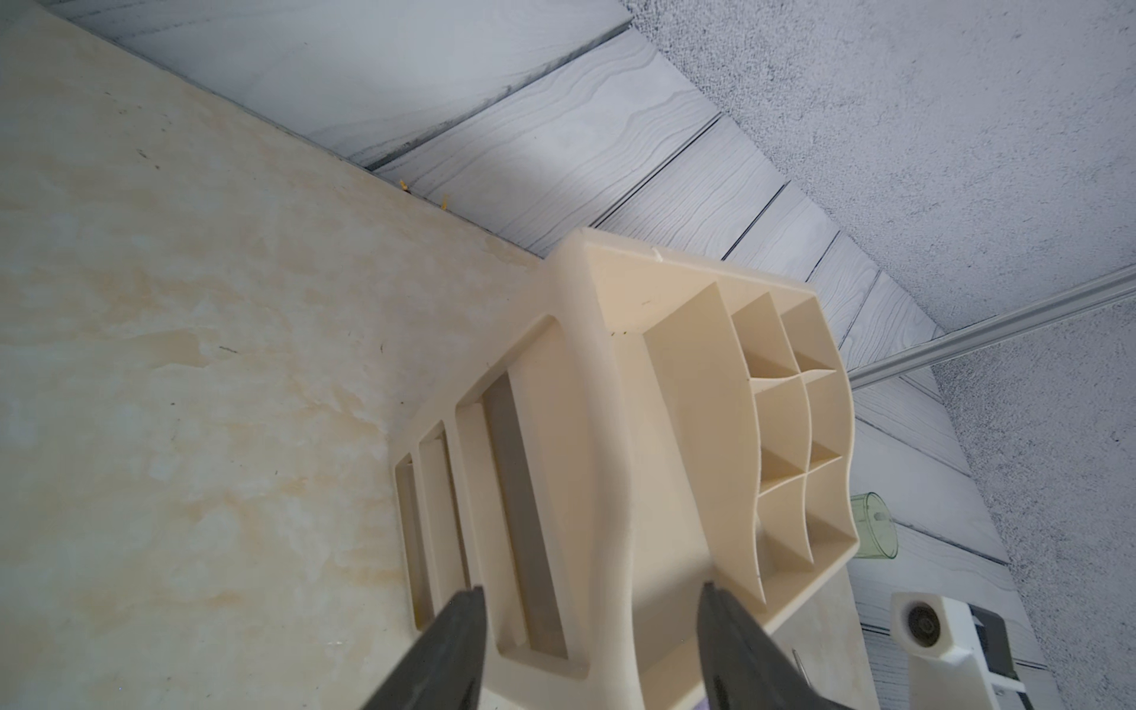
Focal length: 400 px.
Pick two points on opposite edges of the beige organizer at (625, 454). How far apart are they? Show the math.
Actual span ≈ 18.4 cm
Edges: (480, 342), (791, 612)
Span in pixels = √((791 - 480)² + (612 - 342)²) = 412 px
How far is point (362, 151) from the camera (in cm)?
41.4
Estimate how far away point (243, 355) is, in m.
0.304
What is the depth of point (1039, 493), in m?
0.596
